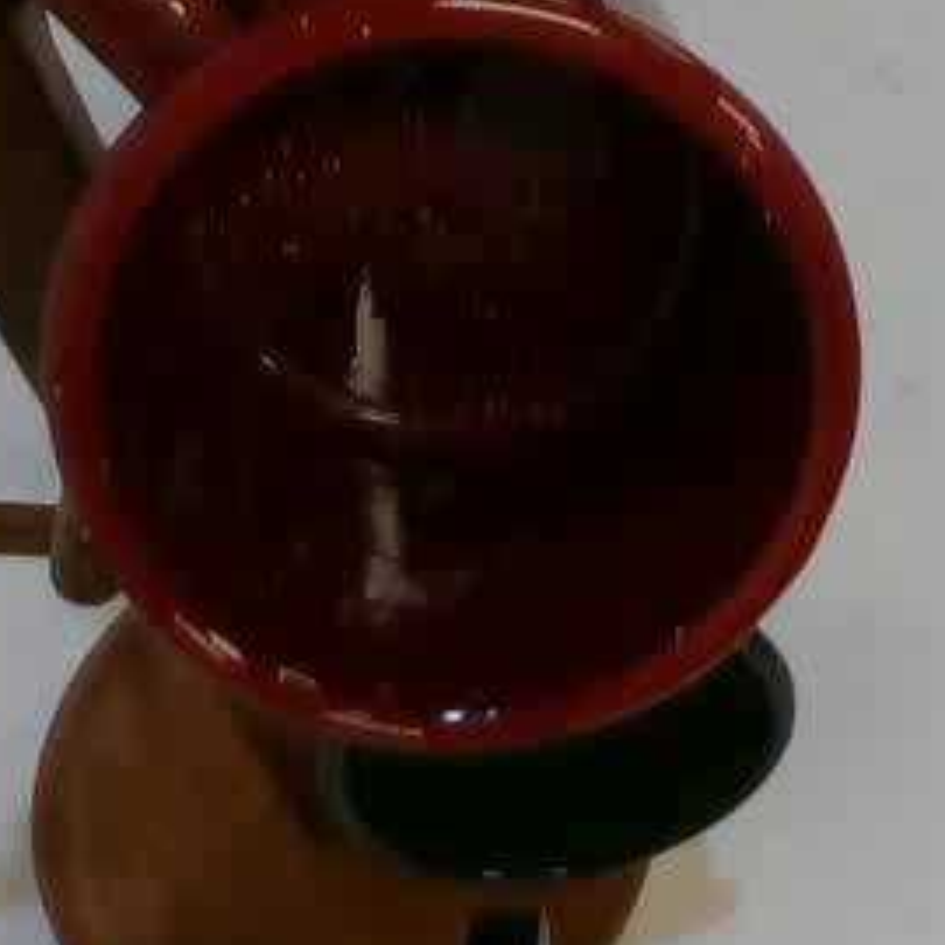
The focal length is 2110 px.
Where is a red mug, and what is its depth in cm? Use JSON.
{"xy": [449, 344], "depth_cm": 33.2}
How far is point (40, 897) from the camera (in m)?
0.509
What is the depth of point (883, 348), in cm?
55.3
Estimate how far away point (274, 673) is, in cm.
27.9
